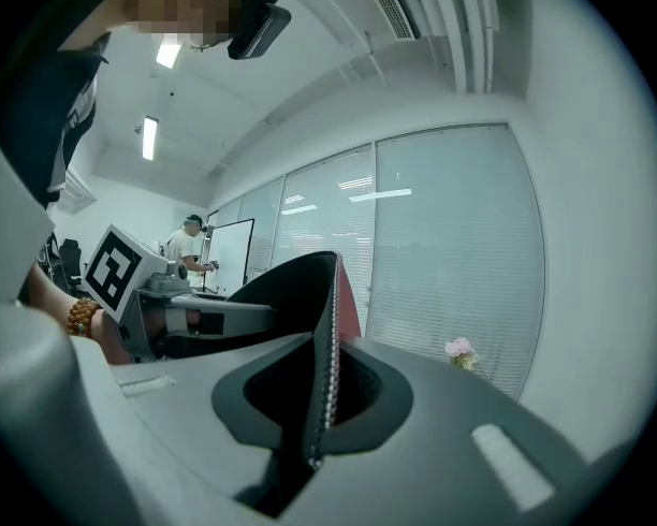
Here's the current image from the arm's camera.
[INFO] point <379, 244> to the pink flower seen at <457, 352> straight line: 2.5 ft.
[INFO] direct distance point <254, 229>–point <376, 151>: 5.4 ft.
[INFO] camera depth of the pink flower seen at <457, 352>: 1.4 ft.
